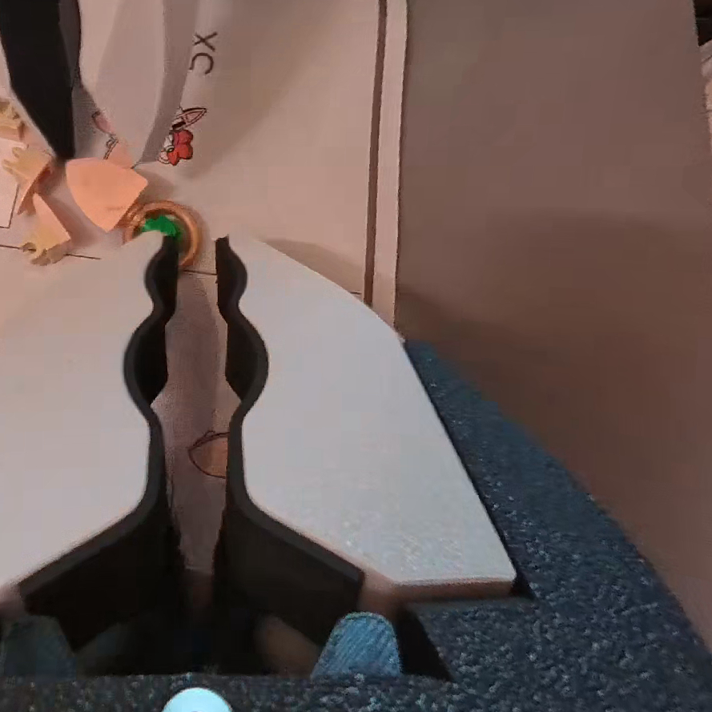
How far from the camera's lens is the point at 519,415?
0.172m

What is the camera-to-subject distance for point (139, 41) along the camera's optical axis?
0.112m

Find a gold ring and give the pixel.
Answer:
(165,226)

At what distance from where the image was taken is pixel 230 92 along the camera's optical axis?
165 millimetres

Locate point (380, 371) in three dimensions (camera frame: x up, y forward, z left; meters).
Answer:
(-0.001, 0.094, -0.002)

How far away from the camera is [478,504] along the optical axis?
79mm

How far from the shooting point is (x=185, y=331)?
149 mm

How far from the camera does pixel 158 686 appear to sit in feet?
0.175

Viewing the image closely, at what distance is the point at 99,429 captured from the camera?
77mm

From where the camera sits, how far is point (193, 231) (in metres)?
0.153
